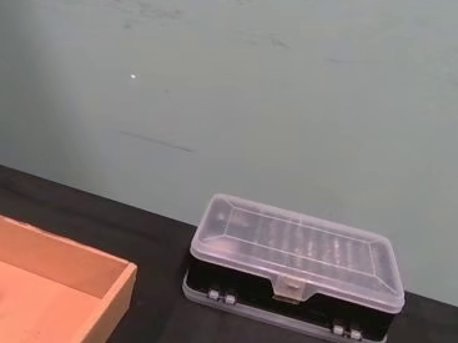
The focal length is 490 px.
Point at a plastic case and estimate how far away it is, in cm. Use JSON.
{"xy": [283, 268], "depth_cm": 35.5}
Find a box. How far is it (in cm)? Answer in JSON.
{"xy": [59, 293], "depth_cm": 35.7}
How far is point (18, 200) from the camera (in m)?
0.46
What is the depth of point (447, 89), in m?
0.59
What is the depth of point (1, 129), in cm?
84.0
